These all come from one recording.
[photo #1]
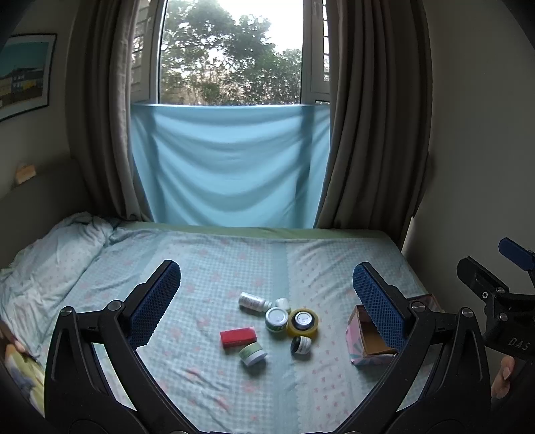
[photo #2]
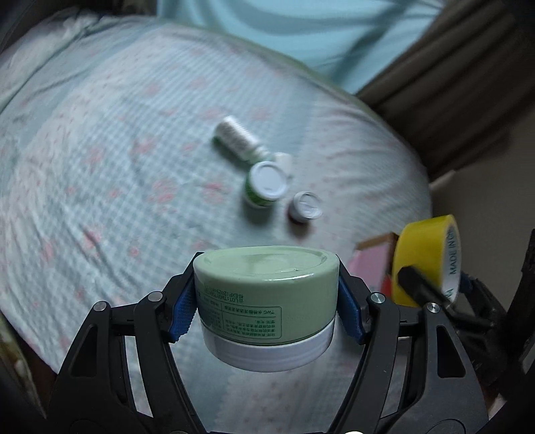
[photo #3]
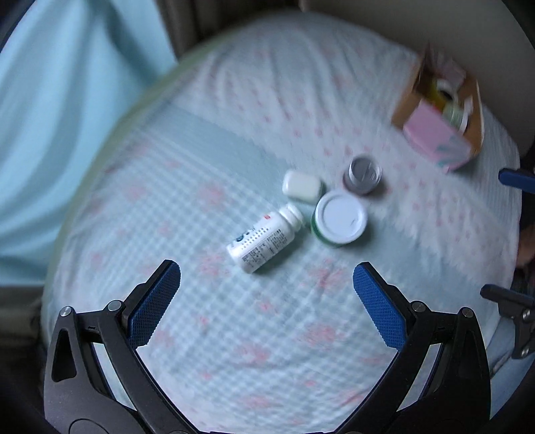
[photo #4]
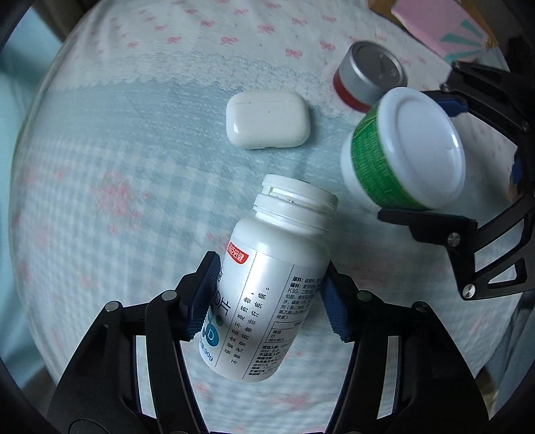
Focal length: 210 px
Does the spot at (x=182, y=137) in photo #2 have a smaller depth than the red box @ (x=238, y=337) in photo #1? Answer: yes
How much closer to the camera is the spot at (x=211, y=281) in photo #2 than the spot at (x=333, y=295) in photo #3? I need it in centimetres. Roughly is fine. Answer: 20 cm
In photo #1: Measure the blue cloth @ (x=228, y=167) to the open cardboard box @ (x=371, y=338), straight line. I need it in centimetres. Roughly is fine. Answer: 108 cm
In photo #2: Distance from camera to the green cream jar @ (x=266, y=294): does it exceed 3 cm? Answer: yes
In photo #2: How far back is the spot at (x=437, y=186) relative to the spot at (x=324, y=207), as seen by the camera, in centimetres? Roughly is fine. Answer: 35 cm
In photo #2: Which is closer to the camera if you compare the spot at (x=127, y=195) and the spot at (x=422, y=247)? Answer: the spot at (x=422, y=247)
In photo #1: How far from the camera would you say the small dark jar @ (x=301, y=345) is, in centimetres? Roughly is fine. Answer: 47 cm
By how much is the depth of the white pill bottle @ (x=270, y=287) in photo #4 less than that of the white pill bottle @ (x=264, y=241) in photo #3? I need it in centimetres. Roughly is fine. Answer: 18 cm
